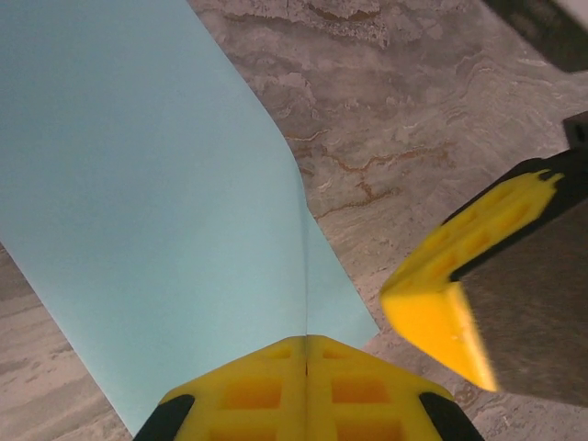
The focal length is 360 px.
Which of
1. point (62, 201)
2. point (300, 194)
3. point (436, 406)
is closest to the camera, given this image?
point (436, 406)

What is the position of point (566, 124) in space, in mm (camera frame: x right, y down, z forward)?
(98, -35, 131)

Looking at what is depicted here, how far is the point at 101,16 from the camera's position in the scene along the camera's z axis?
0.133 m

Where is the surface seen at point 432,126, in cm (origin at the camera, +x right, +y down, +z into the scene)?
(6.9, -4.9, 18.5)

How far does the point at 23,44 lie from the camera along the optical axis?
123 mm

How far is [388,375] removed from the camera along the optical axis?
69mm

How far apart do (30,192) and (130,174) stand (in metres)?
0.031

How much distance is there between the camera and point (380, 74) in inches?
6.97

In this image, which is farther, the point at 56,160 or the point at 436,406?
the point at 56,160

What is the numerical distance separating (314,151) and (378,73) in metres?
0.056

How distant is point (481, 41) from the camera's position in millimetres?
207

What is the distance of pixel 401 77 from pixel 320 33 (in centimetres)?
4.7

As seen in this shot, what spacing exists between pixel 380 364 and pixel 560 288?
47 mm

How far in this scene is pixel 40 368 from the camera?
114 millimetres

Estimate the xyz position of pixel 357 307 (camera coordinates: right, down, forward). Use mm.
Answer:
(26, 38, 158)

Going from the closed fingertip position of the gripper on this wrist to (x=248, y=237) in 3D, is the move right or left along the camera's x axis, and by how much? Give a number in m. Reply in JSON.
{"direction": "left", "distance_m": 0.021}

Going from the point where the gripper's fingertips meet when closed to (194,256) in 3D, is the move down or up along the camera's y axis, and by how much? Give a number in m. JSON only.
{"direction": "up", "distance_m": 0.022}

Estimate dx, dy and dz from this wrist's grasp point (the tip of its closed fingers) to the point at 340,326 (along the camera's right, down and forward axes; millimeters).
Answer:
(16, 10, 60)

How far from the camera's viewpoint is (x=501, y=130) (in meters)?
0.203

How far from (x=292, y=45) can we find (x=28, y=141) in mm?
111

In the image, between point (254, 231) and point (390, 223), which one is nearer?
point (254, 231)

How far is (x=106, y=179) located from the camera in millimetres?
128

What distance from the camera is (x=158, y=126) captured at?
0.136 m

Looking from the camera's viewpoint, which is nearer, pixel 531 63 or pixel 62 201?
pixel 62 201

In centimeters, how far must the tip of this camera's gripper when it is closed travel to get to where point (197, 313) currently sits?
5.6

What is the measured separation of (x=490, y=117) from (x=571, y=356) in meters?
0.152

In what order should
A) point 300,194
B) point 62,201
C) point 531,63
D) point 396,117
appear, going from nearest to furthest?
1. point 62,201
2. point 300,194
3. point 396,117
4. point 531,63
